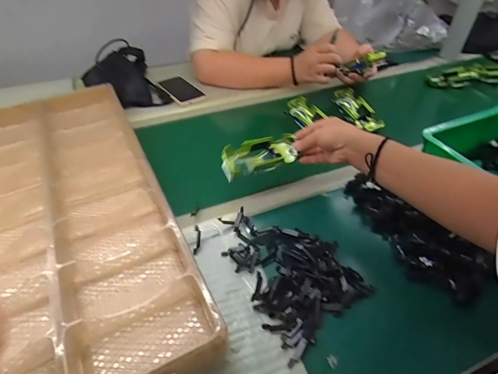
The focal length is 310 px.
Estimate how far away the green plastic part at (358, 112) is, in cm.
71.7
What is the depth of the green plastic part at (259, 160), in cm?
52.4
